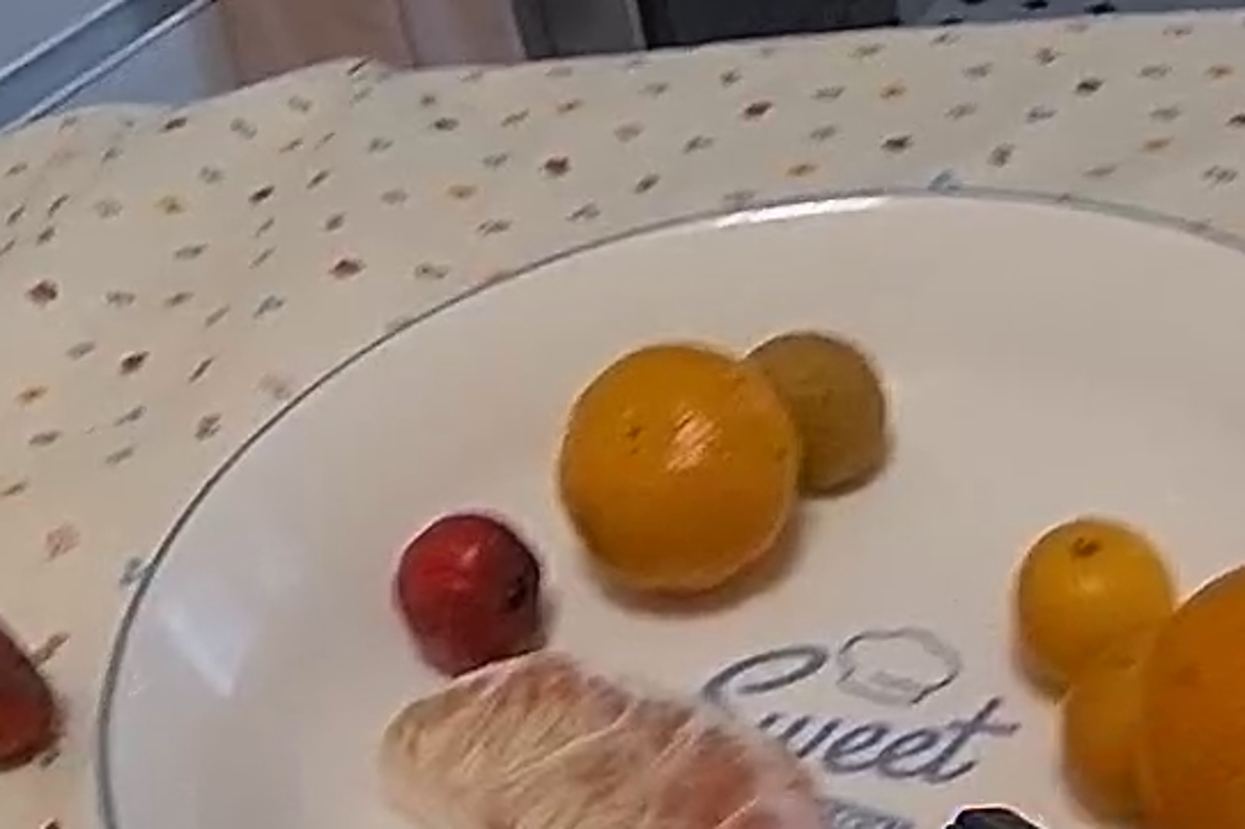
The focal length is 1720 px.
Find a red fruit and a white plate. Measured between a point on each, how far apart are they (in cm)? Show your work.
Red fruit: at (467, 586), depth ≈ 27.1 cm
White plate: at (1195, 389), depth ≈ 26.3 cm
Offset across the image ≈ 12.6 cm
Depth offset = 27.1 − 26.3 = 0.8 cm
Straight-line distance = √(offset across the image² + depth offset²) = √(12.6² + 0.8²) = 12.6 cm
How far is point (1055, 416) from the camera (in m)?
0.279
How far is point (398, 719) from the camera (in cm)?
25.7
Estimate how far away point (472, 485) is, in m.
0.300
